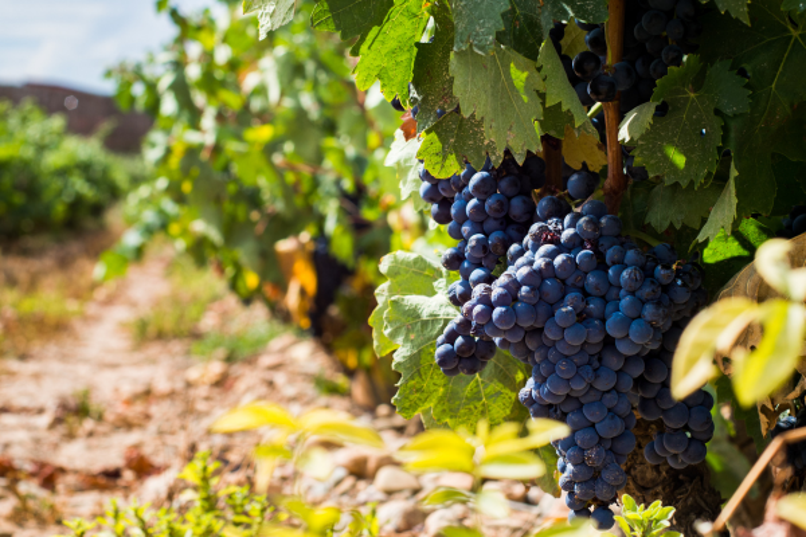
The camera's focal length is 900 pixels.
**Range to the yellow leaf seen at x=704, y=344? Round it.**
37 cm

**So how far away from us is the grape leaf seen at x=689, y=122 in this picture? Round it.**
58 cm

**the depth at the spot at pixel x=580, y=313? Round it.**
56 cm

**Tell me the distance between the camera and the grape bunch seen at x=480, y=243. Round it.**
61 cm

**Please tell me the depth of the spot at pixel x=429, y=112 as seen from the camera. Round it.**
60 cm

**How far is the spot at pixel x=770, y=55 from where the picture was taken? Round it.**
58 cm

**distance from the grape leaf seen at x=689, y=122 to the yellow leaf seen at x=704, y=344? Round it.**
25 cm

